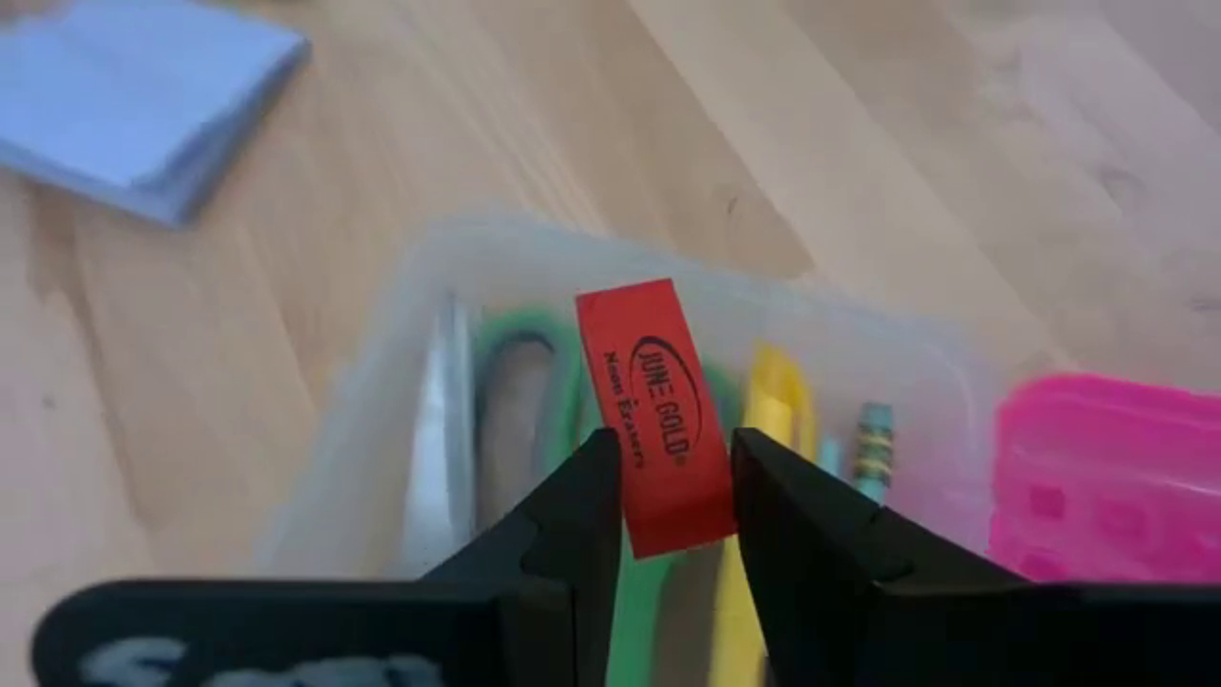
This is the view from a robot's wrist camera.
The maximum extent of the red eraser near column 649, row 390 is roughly 1.9 inches.
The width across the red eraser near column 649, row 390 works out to 0.7 inches.
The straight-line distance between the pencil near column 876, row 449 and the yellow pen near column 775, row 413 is 1.1 inches.
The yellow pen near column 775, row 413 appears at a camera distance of 5.4 inches.
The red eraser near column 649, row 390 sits 4.4 inches from the camera.
